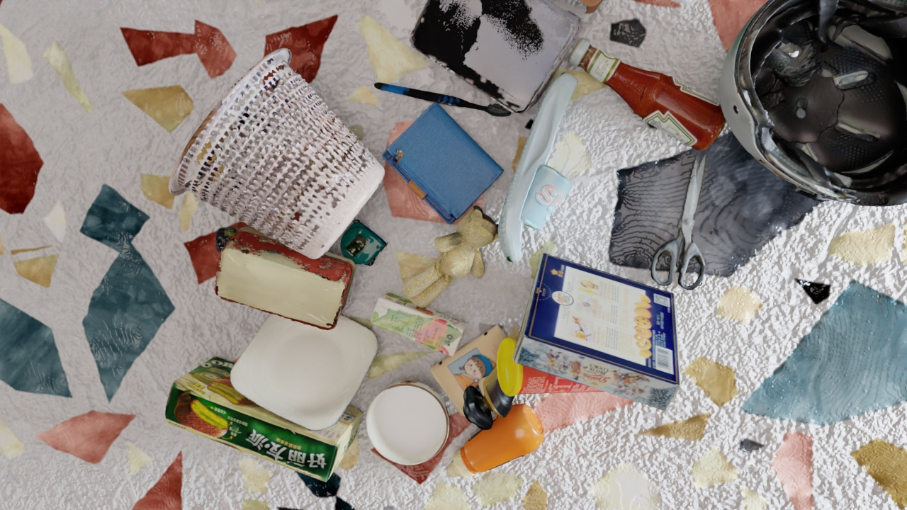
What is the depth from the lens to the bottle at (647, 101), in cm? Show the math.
Edges: (573, 49), (720, 135)
True size across the line of sight: about 21.2 cm
Size in pixels = sqrt((720 - 573)^2 + (135 - 49)^2) = 170 px
Focal length: about 650 px
Depth = focal length * true size / size in pixels = 650 * 21.2 / 170 = 81.1 cm
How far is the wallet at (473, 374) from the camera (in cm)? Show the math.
Edges: (436, 381), (506, 335)
True size across the line of sight: about 11.6 cm
Size in pixels = sqrt((506 - 436)^2 + (381 - 335)^2) = 84 px
Depth = focal length * true size / size in pixels = 650 * 11.6 / 84 = 89.8 cm
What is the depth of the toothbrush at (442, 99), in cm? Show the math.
Edges: (374, 83), (511, 113)
True size across the line of sight: about 18.6 cm
Size in pixels = sqrt((511 - 374)^2 + (113 - 83)^2) = 140 px
Depth = focal length * true size / size in pixels = 650 * 18.6 / 140 = 86.4 cm
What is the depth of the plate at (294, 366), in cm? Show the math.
Edges: (253, 337), (358, 389)
True size across the line of sight: about 16.1 cm
Size in pixels = sqrt((358 - 253)^2 + (389 - 337)^2) = 117 px
Depth = focal length * true size / size in pixels = 650 * 16.1 / 117 = 89.4 cm
